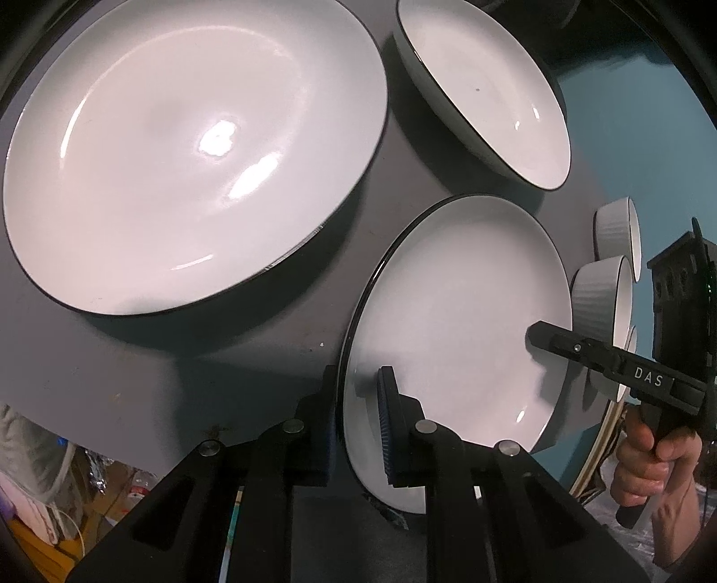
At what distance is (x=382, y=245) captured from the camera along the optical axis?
12.1 cm

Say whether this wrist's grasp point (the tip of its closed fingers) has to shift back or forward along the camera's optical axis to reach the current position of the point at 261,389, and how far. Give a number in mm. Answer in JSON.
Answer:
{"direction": "back", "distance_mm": 24}

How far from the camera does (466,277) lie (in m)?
0.134

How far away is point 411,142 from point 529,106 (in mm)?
126

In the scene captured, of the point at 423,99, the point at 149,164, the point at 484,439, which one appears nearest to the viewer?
the point at 149,164

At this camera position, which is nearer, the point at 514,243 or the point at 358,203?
the point at 358,203

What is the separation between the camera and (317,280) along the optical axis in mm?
111

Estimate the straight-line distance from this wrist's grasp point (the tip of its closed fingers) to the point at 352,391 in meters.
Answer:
0.019

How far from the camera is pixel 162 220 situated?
82 mm

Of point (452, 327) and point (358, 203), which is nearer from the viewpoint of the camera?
point (358, 203)

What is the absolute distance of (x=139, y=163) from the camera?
7.4 cm

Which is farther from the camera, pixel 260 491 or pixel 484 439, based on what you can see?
pixel 484 439

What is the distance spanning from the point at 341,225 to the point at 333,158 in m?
0.029

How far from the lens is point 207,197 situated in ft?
0.292

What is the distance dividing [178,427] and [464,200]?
0.164 m

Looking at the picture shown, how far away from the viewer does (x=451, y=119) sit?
108 mm

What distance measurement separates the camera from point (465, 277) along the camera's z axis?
134mm

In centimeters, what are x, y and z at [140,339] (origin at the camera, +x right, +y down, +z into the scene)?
(-8.6, 1.5, 8.4)

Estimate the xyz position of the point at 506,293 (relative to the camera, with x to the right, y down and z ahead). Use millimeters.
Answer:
(88, -5, 146)

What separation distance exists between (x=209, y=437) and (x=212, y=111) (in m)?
0.141

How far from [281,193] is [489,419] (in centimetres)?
16.9

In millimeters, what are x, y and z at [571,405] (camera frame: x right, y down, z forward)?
(264, 127, 245)

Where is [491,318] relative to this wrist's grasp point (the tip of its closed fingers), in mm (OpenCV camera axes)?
(77, -26, 13)

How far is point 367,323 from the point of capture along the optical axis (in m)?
0.114

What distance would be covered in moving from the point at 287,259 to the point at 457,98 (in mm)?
135

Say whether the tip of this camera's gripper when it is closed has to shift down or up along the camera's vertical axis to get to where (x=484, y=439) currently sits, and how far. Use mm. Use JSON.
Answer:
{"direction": "down", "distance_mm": 52}

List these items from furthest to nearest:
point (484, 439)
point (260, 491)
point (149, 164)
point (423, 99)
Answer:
point (484, 439)
point (423, 99)
point (149, 164)
point (260, 491)
